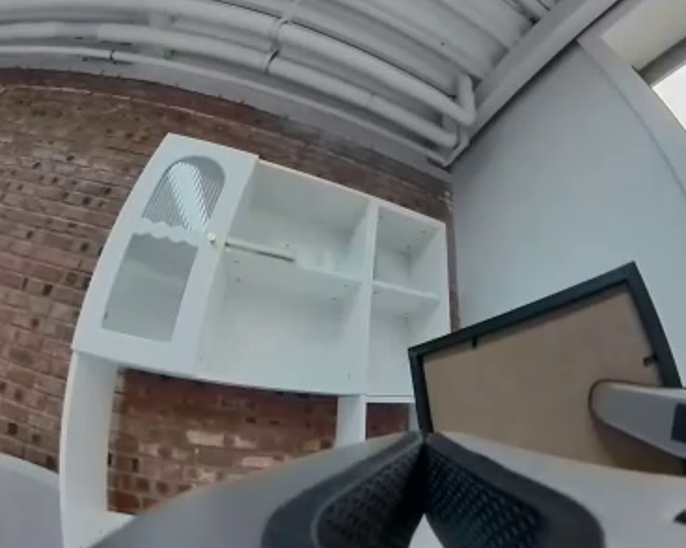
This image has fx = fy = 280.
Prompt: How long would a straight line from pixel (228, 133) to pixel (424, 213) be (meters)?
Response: It's about 1.036 meters.

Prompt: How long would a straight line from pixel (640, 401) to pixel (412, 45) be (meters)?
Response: It's about 1.753 meters.

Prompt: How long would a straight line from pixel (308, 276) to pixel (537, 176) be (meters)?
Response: It's about 1.016 meters.

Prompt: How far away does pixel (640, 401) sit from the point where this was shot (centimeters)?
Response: Estimated at 7.8 centimeters.

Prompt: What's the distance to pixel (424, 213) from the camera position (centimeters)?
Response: Close to 146.1 centimeters.

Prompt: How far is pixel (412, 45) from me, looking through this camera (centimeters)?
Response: About 126.2 centimeters from the camera.

